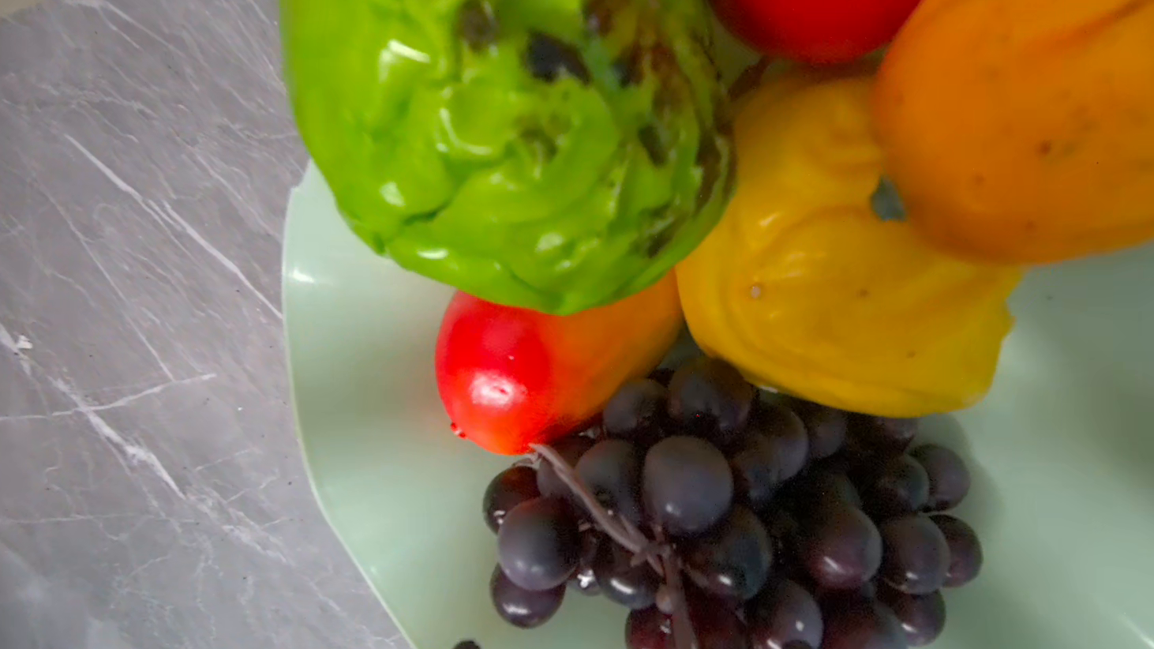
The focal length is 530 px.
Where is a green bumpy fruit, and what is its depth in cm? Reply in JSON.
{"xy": [508, 95], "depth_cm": 5.8}
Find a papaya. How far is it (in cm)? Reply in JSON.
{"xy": [1144, 69], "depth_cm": 5.1}
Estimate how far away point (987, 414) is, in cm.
15.2
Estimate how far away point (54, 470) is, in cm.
24.1
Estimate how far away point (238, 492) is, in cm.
22.6
